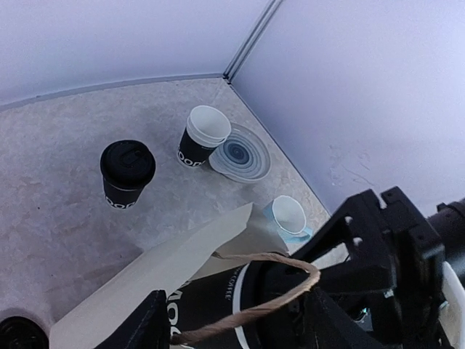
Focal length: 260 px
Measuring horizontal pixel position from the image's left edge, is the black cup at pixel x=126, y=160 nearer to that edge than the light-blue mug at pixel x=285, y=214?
yes
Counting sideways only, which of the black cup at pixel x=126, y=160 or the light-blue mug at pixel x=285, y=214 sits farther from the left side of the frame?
the light-blue mug
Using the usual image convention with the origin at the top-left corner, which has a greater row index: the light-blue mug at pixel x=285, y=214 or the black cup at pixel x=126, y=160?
the light-blue mug
